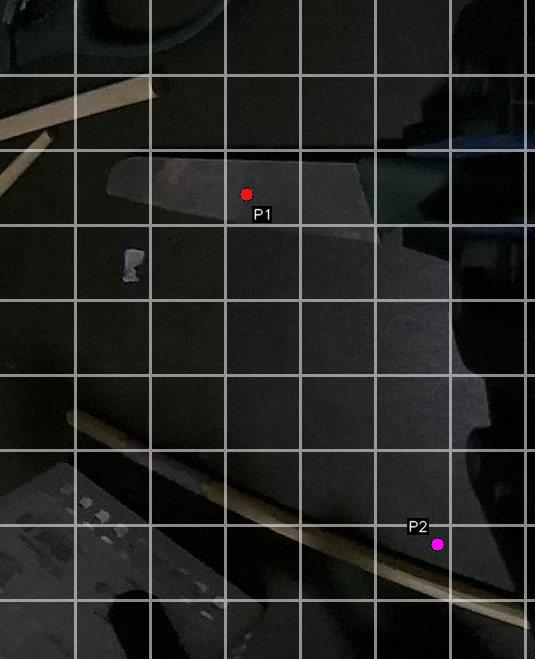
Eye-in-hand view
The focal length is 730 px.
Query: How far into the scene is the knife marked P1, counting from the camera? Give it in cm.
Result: around 20.0 cm
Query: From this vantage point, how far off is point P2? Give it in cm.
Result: around 21.5 cm
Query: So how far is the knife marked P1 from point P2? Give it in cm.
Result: around 12.1 cm
